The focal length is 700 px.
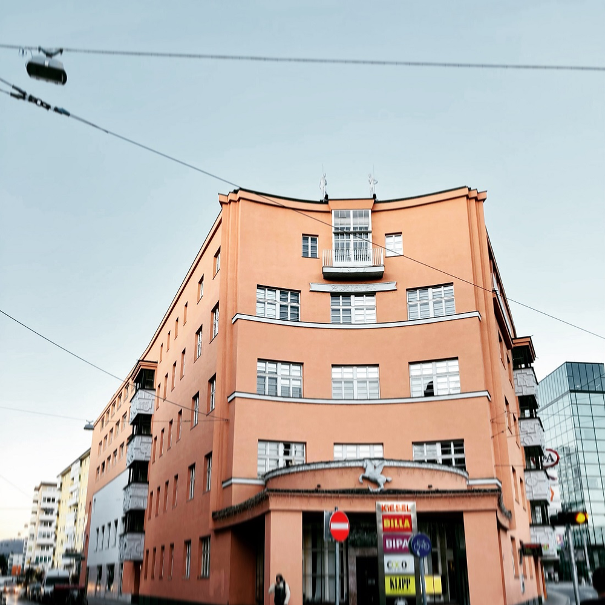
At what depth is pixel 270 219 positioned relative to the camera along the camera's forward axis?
32156mm

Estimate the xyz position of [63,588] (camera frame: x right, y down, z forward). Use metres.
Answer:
(-13.80, 16.52, 40.38)

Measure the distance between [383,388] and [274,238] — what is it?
8373 mm

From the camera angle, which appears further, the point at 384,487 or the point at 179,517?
the point at 179,517

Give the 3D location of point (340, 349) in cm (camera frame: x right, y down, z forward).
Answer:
(163, 202, 3019)

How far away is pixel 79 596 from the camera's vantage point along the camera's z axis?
38.9m

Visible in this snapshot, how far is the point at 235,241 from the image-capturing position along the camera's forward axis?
31516 millimetres

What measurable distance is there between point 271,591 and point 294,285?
13.9 m

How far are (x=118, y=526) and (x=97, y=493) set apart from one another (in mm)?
16553

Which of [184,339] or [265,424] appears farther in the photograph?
[184,339]

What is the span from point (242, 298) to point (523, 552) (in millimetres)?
17845

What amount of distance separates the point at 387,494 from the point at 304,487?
2868mm

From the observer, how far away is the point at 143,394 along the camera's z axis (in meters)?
48.2

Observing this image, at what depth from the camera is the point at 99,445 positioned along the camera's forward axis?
240 ft

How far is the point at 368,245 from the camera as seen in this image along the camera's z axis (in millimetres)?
31922

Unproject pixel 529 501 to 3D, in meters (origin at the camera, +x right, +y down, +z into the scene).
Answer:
(13.65, 12.01, 42.19)

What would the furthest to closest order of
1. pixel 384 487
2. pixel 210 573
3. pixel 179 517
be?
pixel 179 517, pixel 210 573, pixel 384 487

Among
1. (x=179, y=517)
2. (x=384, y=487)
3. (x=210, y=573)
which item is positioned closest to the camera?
(x=384, y=487)

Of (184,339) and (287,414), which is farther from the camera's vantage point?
(184,339)

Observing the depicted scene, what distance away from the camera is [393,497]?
23.0 metres

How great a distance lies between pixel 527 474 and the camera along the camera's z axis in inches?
1647

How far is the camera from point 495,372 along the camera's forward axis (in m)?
28.8

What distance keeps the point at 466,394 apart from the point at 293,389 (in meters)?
7.11
